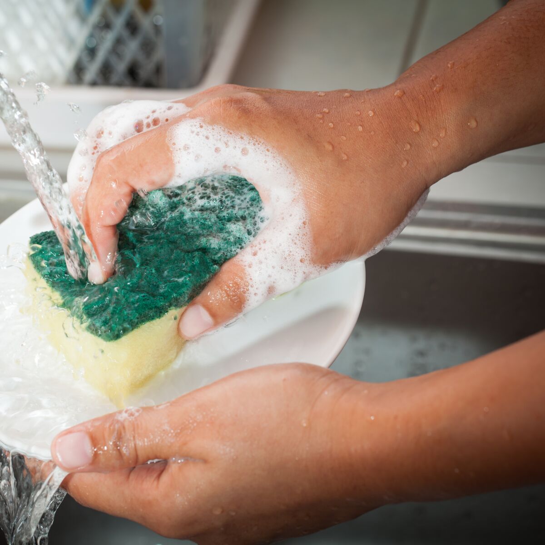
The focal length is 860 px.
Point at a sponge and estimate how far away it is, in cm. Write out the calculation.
Location: (141, 280)
Opposite edges: (65, 354), (246, 180)
Apparent size = √((246 - 65)² + (354 - 180)²) = 251 px
True size ≈ 10.3 cm
Depth = focal length × true size / apparent size = 860 × 10.3 / 251 = 35.3 cm
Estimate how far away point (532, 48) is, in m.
0.37
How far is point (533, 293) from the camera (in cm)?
46.3
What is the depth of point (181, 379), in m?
0.35
